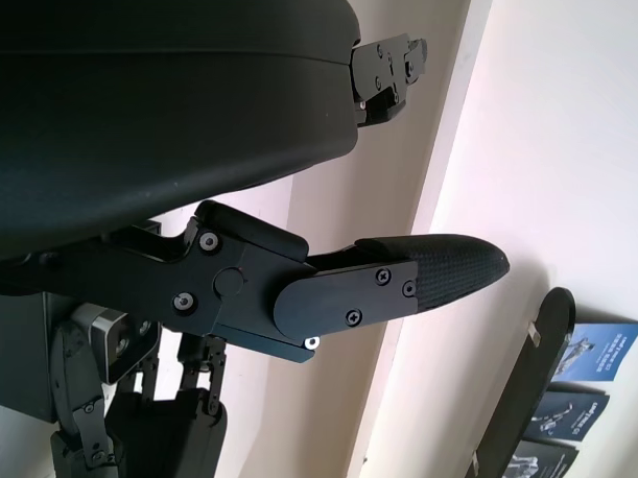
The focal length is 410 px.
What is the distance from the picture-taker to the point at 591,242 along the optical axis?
1.867 feet

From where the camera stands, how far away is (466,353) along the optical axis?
0.656 metres

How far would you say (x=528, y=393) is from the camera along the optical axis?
1.962 ft

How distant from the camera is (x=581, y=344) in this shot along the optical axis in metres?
0.577

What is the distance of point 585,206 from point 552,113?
0.137 metres

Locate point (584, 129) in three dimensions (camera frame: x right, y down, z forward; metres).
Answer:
(0.341, -0.140, 0.521)

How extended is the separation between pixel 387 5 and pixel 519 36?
0.538 ft

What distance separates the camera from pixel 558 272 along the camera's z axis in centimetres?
58.8

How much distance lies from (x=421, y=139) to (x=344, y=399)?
1.505 ft

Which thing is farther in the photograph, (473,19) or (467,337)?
(467,337)

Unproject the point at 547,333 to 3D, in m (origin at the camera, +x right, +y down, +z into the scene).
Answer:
(0.323, 0.134, 0.575)

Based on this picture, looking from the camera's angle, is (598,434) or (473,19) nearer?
(473,19)

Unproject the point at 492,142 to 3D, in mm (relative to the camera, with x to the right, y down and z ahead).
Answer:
(229, -128, 539)

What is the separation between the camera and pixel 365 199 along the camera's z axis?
0.602m

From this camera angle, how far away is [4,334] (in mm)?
168

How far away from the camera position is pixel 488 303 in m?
0.620

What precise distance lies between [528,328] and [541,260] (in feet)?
0.370

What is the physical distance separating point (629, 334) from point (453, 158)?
13.89 inches

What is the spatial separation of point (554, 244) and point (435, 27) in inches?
13.28

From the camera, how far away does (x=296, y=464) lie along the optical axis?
815 millimetres

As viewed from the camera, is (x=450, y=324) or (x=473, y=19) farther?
(x=450, y=324)
